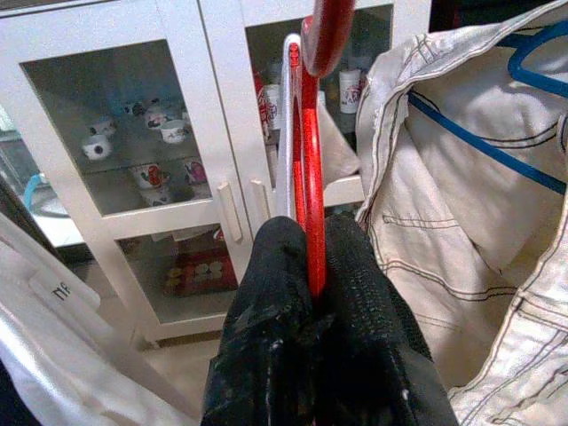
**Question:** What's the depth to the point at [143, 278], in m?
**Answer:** approximately 0.867m

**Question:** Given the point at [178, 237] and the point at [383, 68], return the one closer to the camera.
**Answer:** the point at [383, 68]

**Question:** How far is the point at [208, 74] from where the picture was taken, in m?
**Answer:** approximately 0.604m

